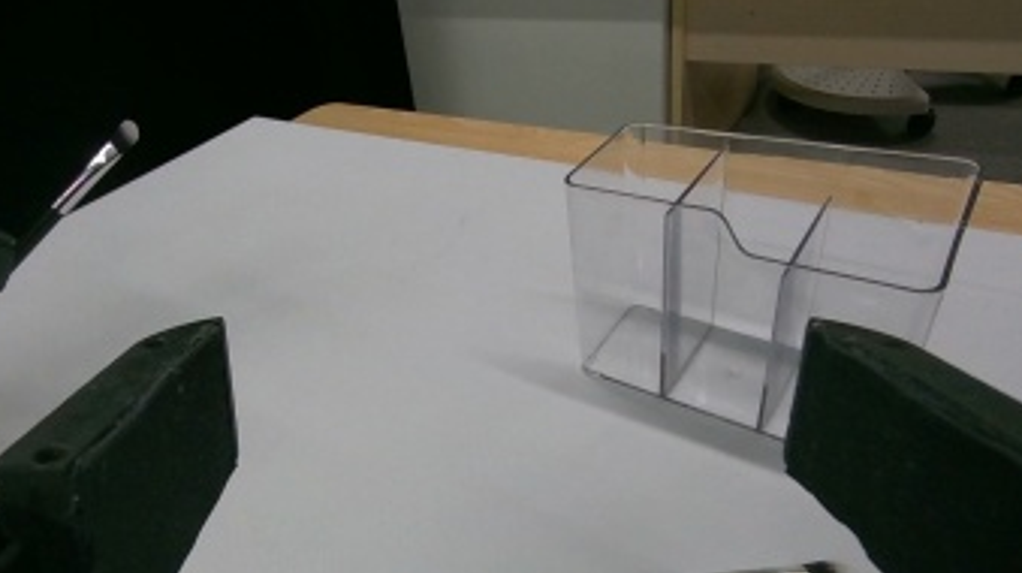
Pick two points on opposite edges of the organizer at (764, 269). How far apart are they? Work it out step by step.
True size: about 12.7 cm
Edge pixels: (570, 267), (939, 307)
Size in pixels = sqrt((939 - 570)^2 + (307 - 267)^2) = 371 px
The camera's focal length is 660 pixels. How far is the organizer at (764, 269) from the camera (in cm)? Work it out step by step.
Depth = focal length * true size / size in pixels = 660 * 12.7 / 371 = 22.6 cm
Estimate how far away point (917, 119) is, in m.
1.66
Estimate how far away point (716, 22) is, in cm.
137.3
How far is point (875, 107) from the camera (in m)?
1.63
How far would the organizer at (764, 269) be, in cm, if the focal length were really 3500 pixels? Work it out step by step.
Depth = focal length * true size / size in pixels = 3500 * 12.7 / 371 = 119.8 cm
